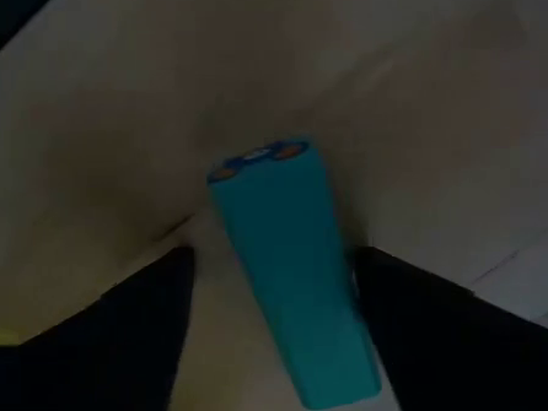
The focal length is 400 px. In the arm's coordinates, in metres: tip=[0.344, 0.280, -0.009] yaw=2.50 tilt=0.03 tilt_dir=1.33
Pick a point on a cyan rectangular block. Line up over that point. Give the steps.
Cyan rectangular block: at (295, 272)
Spot straight below the gripper: (277, 262)
Offset right in the image ~ 0.001 m
Offset up in the image ~ 0.010 m (measured in the arm's xy plane; from this camera angle, the point appears below the landing spot)
Image right, in the arm's axes = (cos(yaw), sin(yaw)) = (cos(2.50), sin(2.50)) = (-0.801, 0.598)
Image up, in the arm's axes = (-sin(yaw), cos(yaw)) = (-0.598, -0.801)
Move = offset right * image right + offset up * image up = 0.001 * (-0.801, 0.598) + 0.010 * (-0.598, -0.801) = (-0.007, -0.007) m
New position = tip + move = (0.344, 0.280) + (-0.007, -0.007) = (0.337, 0.273) m
Distance to move = sqrt((-0.007)**2 + (-0.007)**2) = 0.010 m
Lined up before the move (within 0.02 m)? 0.010 < 0.02, so yes
